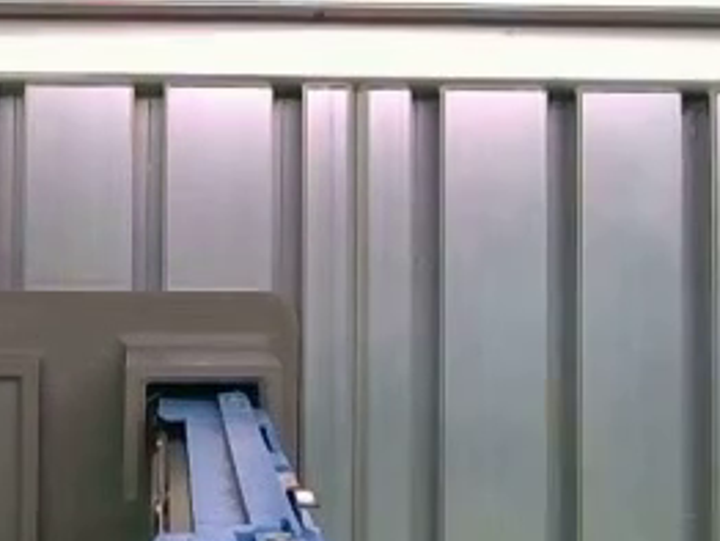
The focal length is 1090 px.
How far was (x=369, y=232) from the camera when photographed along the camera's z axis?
31.6cm

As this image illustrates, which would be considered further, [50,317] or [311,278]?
[311,278]

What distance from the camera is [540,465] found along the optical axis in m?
0.33

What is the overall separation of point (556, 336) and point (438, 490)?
0.183ft

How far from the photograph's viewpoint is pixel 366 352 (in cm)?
31.8

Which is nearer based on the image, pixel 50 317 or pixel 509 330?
pixel 50 317

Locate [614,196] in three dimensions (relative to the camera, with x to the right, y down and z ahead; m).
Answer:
(0.072, -0.022, 0.330)

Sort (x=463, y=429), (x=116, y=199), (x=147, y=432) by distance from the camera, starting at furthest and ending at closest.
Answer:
1. (x=463, y=429)
2. (x=116, y=199)
3. (x=147, y=432)

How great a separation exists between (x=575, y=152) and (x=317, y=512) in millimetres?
127

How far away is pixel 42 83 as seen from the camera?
0.29 meters

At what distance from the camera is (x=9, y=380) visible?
0.28m

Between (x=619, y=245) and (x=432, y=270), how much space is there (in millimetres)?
55

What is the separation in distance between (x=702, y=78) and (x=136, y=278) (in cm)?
17.3

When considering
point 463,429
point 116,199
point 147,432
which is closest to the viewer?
point 147,432

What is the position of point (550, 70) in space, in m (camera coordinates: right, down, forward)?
(0.054, -0.058, 0.323)

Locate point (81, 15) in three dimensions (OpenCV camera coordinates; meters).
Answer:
(-0.078, -0.072, 0.294)

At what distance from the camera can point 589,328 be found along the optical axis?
13.01 inches

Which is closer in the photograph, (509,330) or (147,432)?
(147,432)

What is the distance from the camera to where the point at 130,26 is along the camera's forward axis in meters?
0.30

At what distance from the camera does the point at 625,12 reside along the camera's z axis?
0.33 m

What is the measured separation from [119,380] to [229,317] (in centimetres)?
3.5

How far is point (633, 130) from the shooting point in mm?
329

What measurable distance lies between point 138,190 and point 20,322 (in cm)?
4.9
